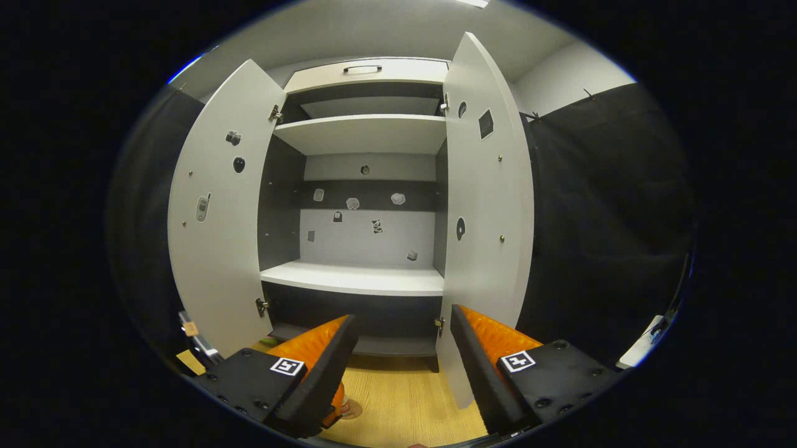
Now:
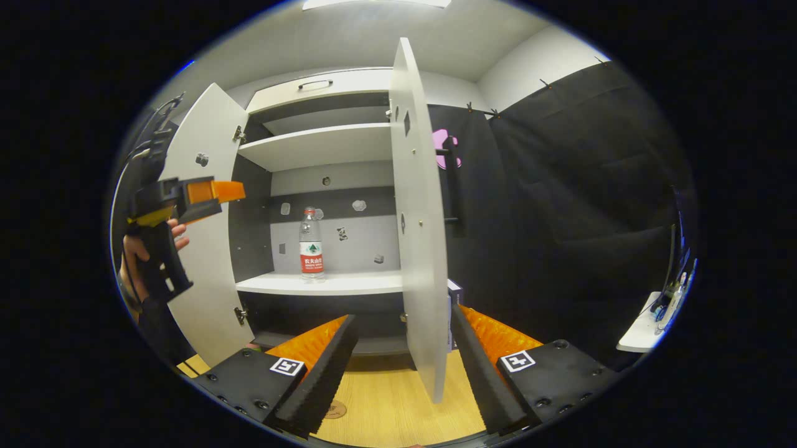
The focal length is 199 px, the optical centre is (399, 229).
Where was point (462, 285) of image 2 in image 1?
hidden
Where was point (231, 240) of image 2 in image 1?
[260, 225]
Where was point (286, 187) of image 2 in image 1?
[321, 173]
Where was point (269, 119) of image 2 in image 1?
[308, 101]
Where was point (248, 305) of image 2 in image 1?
[270, 296]
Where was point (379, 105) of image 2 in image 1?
[430, 97]
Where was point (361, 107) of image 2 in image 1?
[410, 97]
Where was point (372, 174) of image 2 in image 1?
[415, 167]
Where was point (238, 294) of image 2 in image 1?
[261, 284]
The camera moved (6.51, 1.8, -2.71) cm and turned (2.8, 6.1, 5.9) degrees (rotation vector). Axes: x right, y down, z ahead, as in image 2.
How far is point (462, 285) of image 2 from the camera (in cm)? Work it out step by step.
Same point in image 1: hidden, so can't triangulate
Estimated depth ≈ 107.7 cm
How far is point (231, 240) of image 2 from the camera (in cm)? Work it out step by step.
Same point in image 1: (260, 225)
Lens distortion: too large to triangulate
Estimated depth ≈ 44.5 cm
